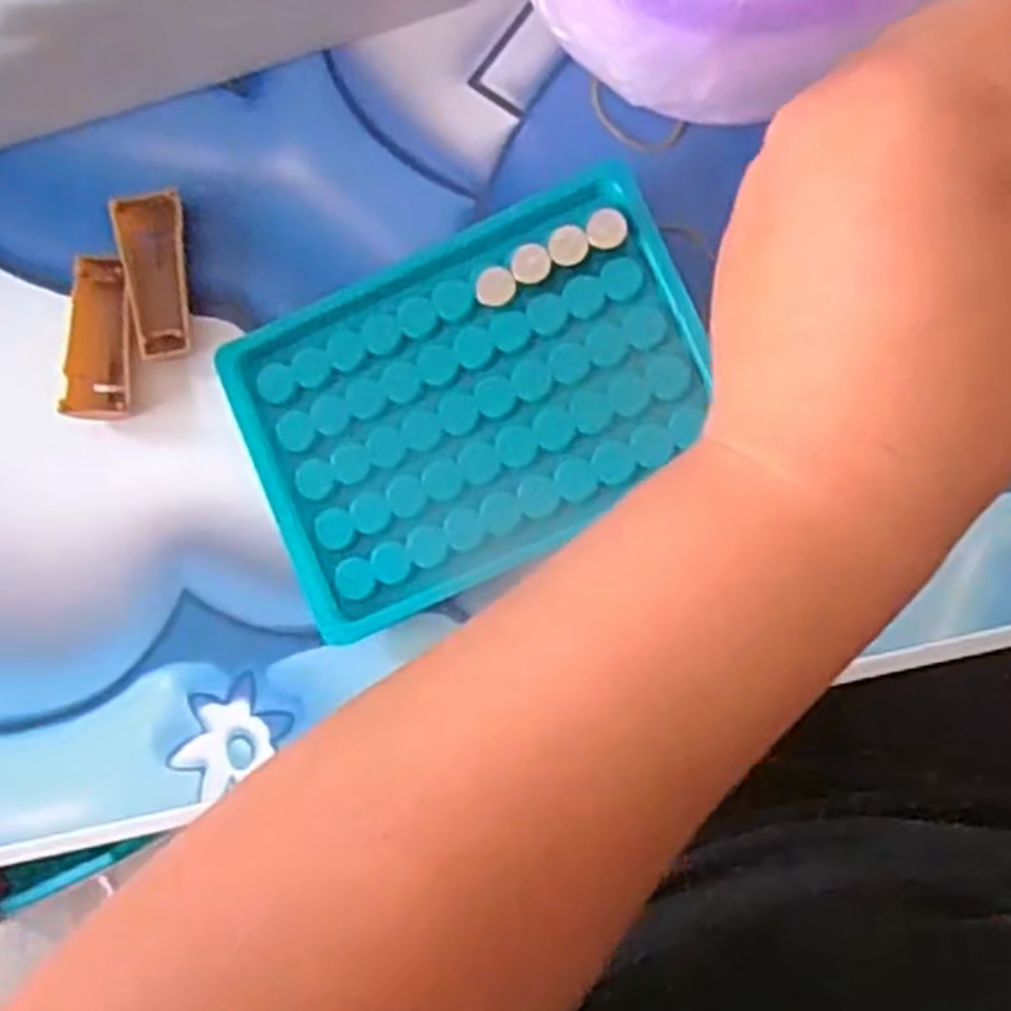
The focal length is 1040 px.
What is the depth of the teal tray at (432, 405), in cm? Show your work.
Edges: (270, 505), (693, 302)
Actual size ~ 13.4 cm
Apparent size = sqrt((693 - 270)**2 + (505 - 302)**2) = 469 px
Distance from the camera = focal length * actual size / apparent size = 1040 * 13.4 / 469 = 29.7 cm
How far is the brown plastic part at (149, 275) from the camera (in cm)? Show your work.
Edges: (143, 194), (172, 357)
Actual size ~ 5.1 cm
Apparent size = sqrt((172 - 143)**2 + (357 - 194)**2) = 166 px
Distance from the camera = focal length * actual size / apparent size = 1040 * 5.1 / 166 = 32.0 cm
